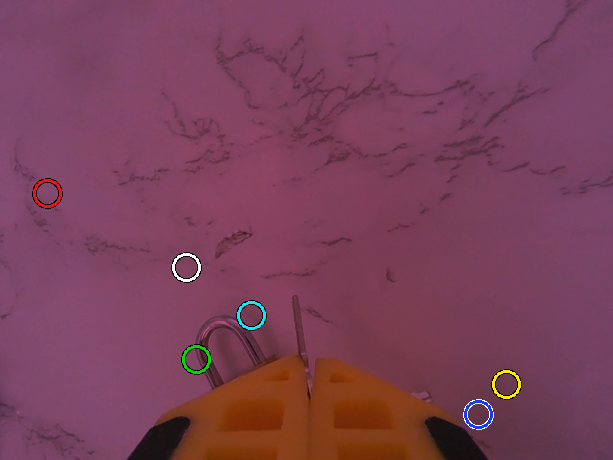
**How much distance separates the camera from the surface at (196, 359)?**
Approximately 12.2 centimeters.

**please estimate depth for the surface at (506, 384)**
Approximately 9.0 centimeters.

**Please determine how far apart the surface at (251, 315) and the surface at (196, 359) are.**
Approximately 2.6 centimeters.

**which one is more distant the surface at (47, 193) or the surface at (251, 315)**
The surface at (47, 193).

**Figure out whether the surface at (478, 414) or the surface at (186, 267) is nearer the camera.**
The surface at (478, 414).

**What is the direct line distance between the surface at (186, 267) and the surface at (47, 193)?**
Approximately 7.2 centimeters.

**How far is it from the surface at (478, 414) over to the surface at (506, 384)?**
Approximately 1.0 centimeters.

